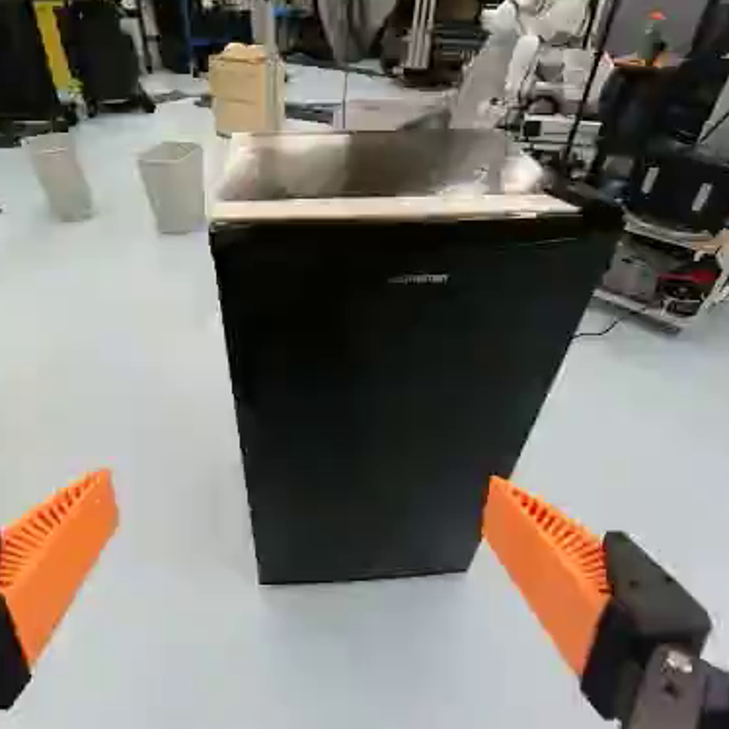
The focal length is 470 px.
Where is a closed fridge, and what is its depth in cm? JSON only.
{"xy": [402, 342], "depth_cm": 59.7}
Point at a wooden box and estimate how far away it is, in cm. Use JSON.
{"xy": [242, 88], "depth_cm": 324.4}
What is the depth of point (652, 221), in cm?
154.8
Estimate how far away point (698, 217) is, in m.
1.459
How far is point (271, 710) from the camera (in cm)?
79.8
